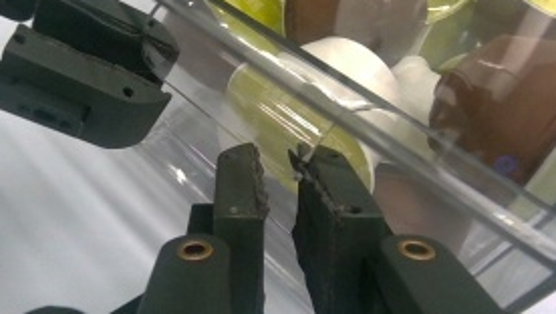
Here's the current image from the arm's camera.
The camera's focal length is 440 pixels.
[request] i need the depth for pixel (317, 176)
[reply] 0.085 m
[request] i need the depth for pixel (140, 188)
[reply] 0.202 m
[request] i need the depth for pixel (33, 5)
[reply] 0.117 m
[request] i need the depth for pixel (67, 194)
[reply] 0.199 m
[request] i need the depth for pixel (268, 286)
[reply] 0.178 m
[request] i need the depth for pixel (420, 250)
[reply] 0.069 m
